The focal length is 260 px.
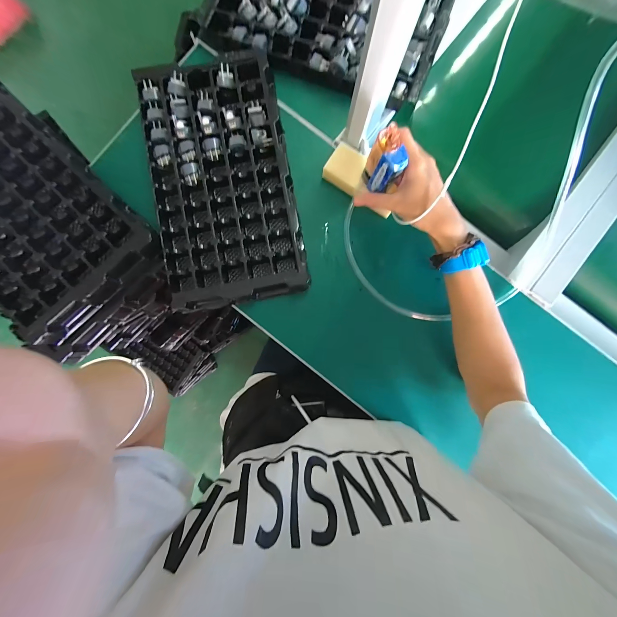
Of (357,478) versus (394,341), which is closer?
(357,478)

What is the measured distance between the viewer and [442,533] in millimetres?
207

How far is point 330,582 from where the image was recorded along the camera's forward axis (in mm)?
188

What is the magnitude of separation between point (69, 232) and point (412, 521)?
1.680 feet

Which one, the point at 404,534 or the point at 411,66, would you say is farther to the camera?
the point at 411,66

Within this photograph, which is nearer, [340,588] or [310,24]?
[340,588]

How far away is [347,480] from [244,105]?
506 millimetres

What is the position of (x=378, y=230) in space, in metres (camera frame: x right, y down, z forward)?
(0.111, -0.123, 0.409)

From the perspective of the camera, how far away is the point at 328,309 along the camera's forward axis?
1.313ft

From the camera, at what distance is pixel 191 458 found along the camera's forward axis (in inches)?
43.68

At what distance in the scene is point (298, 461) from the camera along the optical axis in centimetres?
26.9

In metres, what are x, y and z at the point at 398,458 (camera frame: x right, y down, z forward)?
(0.101, 0.170, 0.294)

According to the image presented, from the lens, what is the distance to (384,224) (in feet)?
1.340

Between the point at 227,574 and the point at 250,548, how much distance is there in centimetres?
2.0

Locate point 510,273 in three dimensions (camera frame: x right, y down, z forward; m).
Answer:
(0.316, -0.055, 0.407)

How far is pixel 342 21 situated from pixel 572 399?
70.0 cm

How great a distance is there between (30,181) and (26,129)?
0.072 meters

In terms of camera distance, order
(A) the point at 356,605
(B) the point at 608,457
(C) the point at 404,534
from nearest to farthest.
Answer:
1. (A) the point at 356,605
2. (C) the point at 404,534
3. (B) the point at 608,457

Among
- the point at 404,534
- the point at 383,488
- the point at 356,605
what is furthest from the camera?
the point at 383,488

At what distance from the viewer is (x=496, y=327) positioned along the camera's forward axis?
1.068 feet

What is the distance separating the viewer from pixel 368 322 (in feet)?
1.308

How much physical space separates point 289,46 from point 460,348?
516mm

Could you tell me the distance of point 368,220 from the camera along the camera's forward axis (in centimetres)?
40.3
